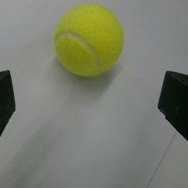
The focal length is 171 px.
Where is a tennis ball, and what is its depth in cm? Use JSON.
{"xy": [88, 40], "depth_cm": 13.7}
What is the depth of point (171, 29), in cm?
24.4
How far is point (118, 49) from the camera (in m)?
0.151
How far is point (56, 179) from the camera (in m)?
0.139
